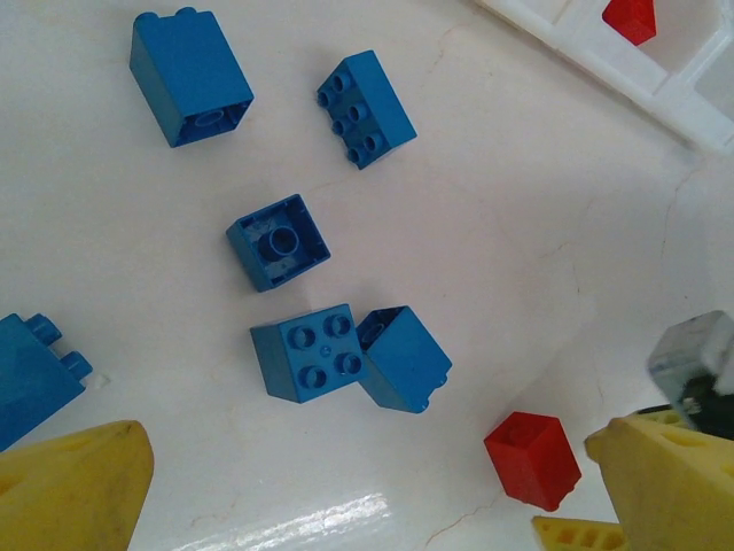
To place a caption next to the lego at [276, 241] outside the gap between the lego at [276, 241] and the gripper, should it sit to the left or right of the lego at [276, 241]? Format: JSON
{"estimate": "left"}
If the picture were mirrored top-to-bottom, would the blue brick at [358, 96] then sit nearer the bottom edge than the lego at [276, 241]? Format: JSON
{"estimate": "yes"}
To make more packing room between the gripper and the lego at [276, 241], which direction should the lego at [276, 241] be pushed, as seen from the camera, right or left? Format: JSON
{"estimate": "left"}
